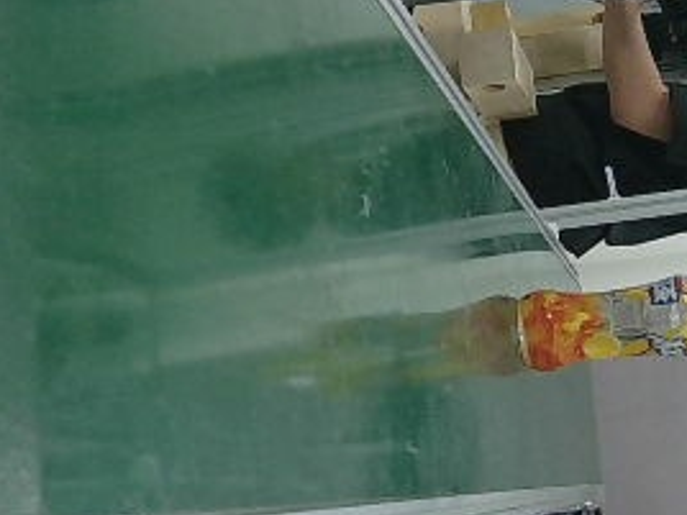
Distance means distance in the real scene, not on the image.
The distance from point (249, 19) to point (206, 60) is 1.9 in.
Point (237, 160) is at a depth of 13.9 in.
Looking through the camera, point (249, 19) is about 15.0 in away.
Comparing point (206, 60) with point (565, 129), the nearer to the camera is point (206, 60).
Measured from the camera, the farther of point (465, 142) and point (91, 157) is point (465, 142).
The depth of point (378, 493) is 18.6 in.
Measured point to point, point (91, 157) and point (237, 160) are 3.6 in apart.
